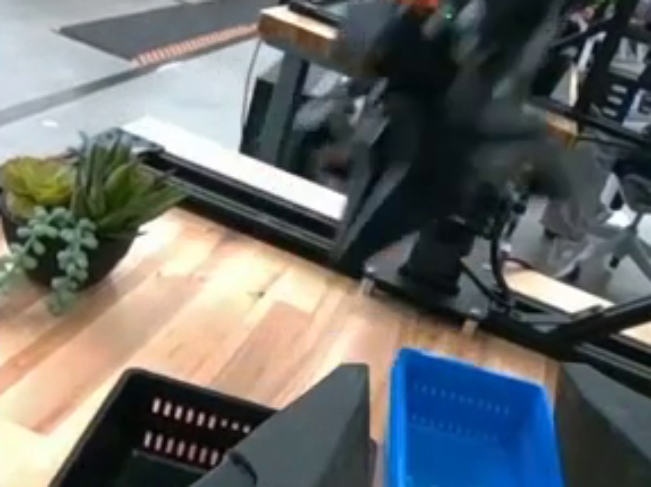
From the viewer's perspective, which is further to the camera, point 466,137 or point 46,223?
point 46,223

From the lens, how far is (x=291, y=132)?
2.026 metres

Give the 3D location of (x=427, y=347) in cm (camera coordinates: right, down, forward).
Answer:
(9.3, 9.5, 65.9)

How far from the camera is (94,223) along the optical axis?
566 millimetres

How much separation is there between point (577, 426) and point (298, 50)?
5.679 ft

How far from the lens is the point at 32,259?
566 millimetres

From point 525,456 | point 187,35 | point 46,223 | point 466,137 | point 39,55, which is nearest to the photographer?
point 466,137

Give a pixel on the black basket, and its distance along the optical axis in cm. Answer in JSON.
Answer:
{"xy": [150, 454], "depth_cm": 46.4}

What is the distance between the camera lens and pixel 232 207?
774mm

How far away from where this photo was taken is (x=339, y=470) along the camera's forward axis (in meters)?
0.075

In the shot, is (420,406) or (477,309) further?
(477,309)

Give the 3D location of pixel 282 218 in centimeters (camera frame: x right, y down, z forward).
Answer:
(-4.3, -2.6, 78.5)

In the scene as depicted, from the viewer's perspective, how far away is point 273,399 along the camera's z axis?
0.544 m

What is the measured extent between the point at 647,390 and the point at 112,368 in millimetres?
490

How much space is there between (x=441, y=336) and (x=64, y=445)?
0.350m

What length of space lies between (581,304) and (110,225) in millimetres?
475

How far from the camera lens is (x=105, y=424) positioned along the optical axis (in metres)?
0.430

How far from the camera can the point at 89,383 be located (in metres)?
0.513
